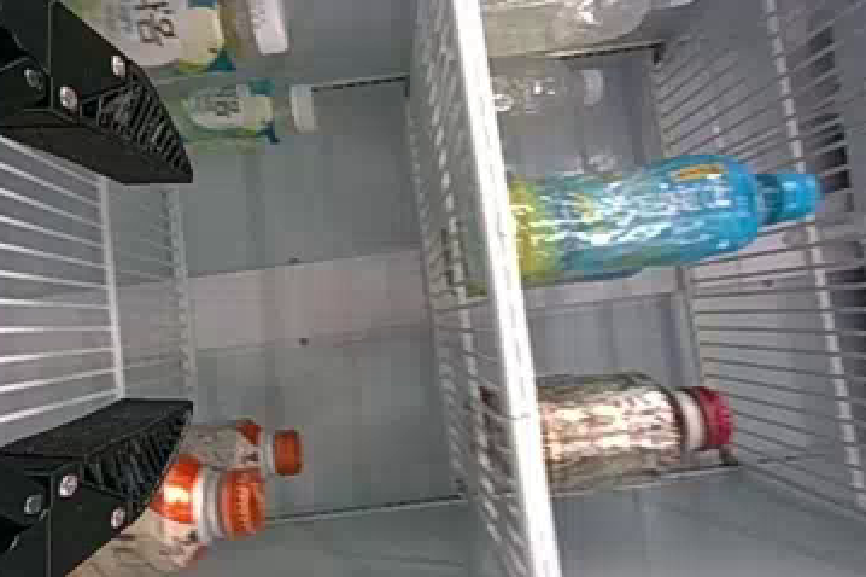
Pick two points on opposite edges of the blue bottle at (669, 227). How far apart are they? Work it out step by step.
Actual size ≈ 6.1 cm
Opposite edges: (661, 161), (674, 264)
Apparent size = √((674 − 661)² + (264 − 161)²) = 104 px
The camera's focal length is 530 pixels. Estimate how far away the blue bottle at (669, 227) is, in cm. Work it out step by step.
Depth = focal length × actual size ÷ apparent size = 530 × 6.1 ÷ 104 = 31.1 cm
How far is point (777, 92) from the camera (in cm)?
42.2
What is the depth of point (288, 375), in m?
0.596
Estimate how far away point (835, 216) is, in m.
0.560
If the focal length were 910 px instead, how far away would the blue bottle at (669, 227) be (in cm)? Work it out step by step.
Depth = focal length × actual size ÷ apparent size = 910 × 6.1 ÷ 104 = 53.4 cm
